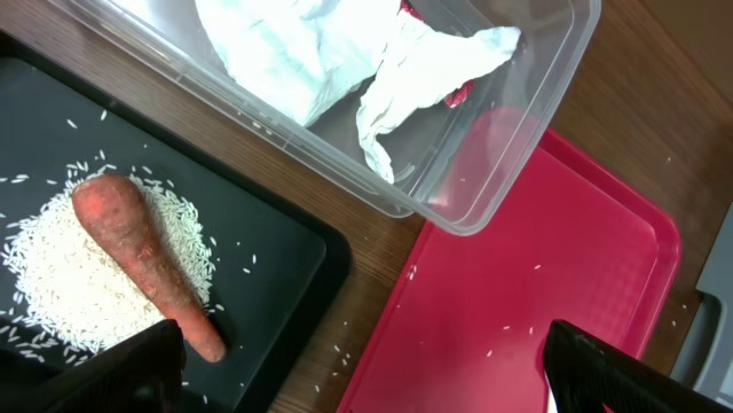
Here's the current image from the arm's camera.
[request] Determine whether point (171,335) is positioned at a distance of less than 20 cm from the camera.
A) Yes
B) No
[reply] A)
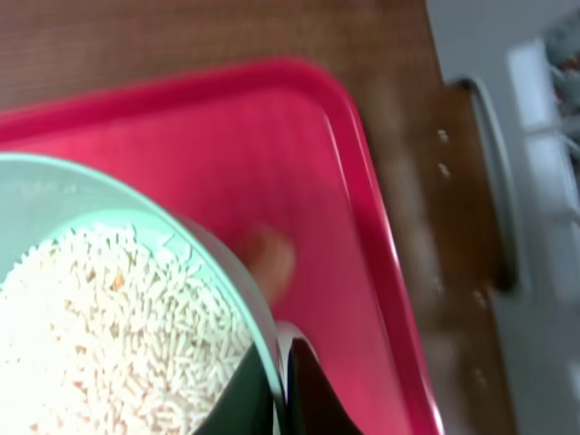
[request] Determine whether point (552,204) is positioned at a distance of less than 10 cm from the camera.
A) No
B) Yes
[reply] A)
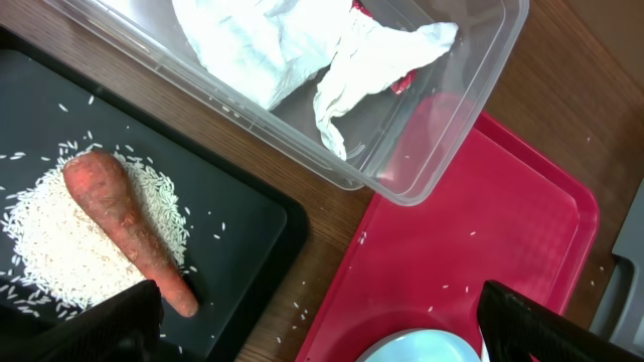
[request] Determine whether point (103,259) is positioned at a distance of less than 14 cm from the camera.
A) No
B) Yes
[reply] A)
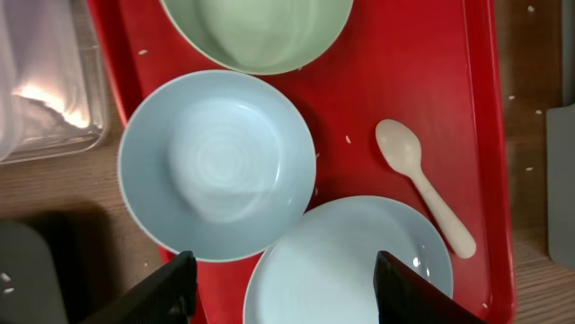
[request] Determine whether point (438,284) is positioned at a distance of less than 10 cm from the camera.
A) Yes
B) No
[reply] B)
